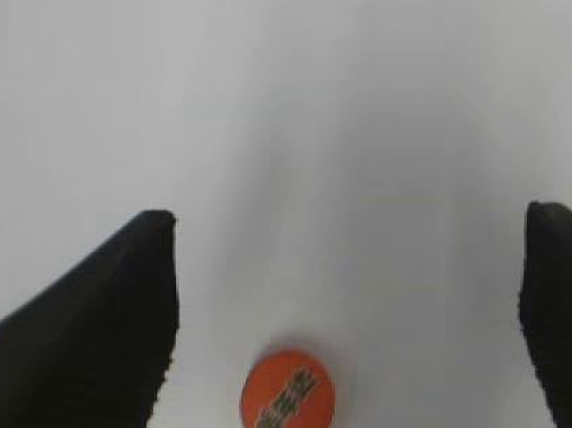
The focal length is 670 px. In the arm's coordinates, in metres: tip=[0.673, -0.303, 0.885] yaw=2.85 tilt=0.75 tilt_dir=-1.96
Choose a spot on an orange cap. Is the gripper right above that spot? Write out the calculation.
Orange cap: pixel (286, 405)
Spot straight below the gripper: (316, 299)
Gap right in the picture ≈ -0.009 m
Gap up in the picture ≈ -0.031 m
Picture right, in the arm's axes = (cos(yaw), sin(yaw)) = (cos(2.85), sin(2.85)) = (-0.958, 0.287)
Picture up, in the arm's axes = (-sin(yaw), cos(yaw)) = (-0.287, -0.958)
Move = gap right * picture right + gap up * picture up = -0.009 * (-0.958, 0.287) + (-0.031) * (-0.287, -0.958) = (0.018, 0.027) m
New position = tip + move = (0.673, -0.303) + (0.018, 0.027) = (0.691, -0.276) m
Distance to move = sqrt(0.018^2 + 0.027^2) = 0.032 m
Lined up (within 0.02 m)? 0.032 >= 0.02, so no
